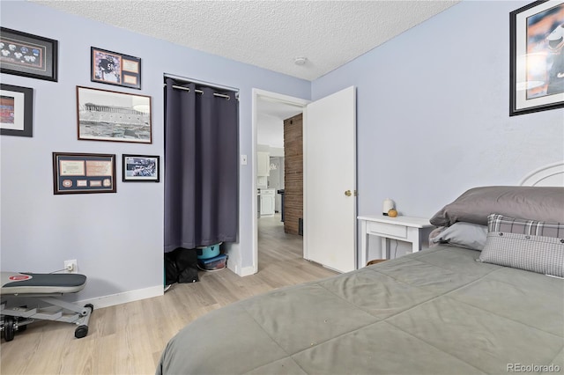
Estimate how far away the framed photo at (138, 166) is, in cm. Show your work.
Edges: (122, 168), (159, 168)
True size ≈ 35.7 cm
Size in pixels = 159 − 122 = 37 px
Focal length ≈ 260 px
Depth = focal length × true size / size in pixels = 260 × 35.7 / 37 = 250.9 cm
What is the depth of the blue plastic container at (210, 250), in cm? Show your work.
Edges: (196, 254), (220, 249)
True size ≈ 29.9 cm
Size in pixels = √((220 − 196)² + (254 − 249)²) = 25 px
Depth = focal length × true size / size in pixels = 260 × 29.9 / 25 = 311.0 cm
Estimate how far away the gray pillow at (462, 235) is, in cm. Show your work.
Edges: (430, 238), (484, 246)
True size ≈ 33.5 cm
Size in pixels = √((484 − 430)² + (246 − 238)²) = 55 px
Depth = focal length × true size / size in pixels = 260 × 33.5 / 55 = 158.4 cm
